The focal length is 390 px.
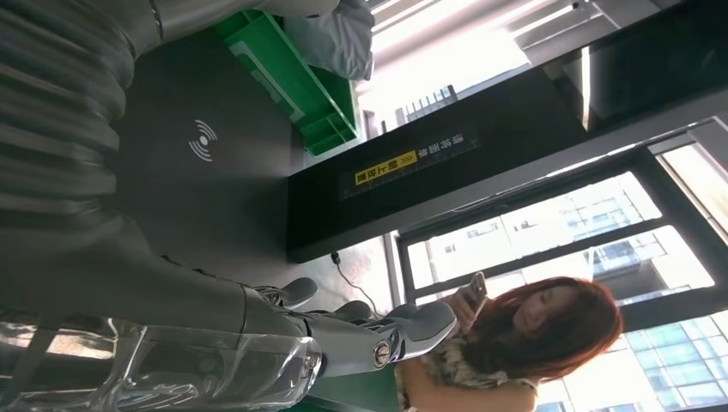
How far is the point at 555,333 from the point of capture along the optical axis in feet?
2.460

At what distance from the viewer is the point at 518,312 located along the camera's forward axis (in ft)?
2.628

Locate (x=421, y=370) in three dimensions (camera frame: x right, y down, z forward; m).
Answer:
(0.122, 0.353, 0.820)

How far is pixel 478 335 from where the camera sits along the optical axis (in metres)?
0.818

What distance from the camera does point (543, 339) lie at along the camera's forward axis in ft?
2.475

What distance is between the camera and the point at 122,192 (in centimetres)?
31.6

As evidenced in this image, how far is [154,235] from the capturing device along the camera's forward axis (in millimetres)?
331

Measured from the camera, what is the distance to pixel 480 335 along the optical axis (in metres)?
0.816

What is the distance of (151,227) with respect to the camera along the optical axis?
1.088 ft
